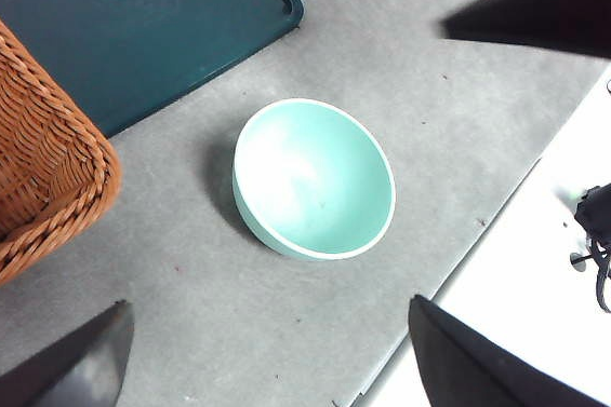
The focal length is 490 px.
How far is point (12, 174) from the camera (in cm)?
31.0
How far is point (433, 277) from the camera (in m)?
0.404
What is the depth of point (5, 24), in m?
0.354
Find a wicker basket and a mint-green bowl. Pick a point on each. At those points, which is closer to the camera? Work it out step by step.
Wicker basket: pixel (7, 182), depth ≈ 30.6 cm
Mint-green bowl: pixel (314, 178), depth ≈ 40.4 cm
Compare the depths: 30.6 < 40.4
Closer: wicker basket
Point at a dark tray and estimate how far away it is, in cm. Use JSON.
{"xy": [136, 22], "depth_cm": 39.6}
